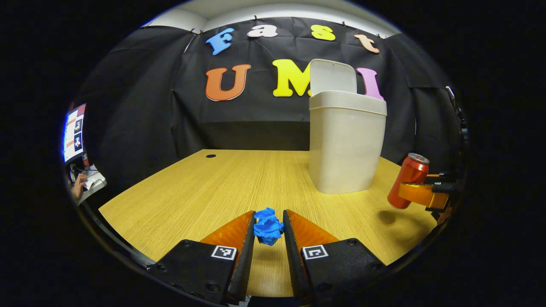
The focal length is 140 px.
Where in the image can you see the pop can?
(408, 178)

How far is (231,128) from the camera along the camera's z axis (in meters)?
0.691

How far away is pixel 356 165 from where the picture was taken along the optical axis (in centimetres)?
27.4

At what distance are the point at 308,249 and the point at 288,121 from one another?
0.648 metres

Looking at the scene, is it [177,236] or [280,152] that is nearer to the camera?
[177,236]

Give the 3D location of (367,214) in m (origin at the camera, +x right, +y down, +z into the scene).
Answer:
(0.202, 0.136, 0.211)

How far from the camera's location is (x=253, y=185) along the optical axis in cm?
35.3

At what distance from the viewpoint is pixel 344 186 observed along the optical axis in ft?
0.969

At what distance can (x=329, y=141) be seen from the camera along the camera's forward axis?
26.9cm

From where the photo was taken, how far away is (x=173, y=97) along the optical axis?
618mm

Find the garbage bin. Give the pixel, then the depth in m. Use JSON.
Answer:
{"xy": [346, 145], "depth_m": 0.261}

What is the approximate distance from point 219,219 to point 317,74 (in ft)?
1.758

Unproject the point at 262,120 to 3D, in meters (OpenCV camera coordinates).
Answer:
(-0.046, -0.210, 0.666)

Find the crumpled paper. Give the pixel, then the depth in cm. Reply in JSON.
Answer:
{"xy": [268, 226], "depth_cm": 11.7}

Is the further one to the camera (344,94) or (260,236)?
(344,94)

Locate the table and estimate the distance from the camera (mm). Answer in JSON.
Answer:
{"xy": [204, 192], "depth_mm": 307}

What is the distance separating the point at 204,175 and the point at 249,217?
1.074 ft

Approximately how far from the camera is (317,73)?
36.0cm

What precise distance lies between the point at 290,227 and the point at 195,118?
31.91 inches

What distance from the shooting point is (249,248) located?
8.0 cm

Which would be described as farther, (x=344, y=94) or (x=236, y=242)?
(x=344, y=94)
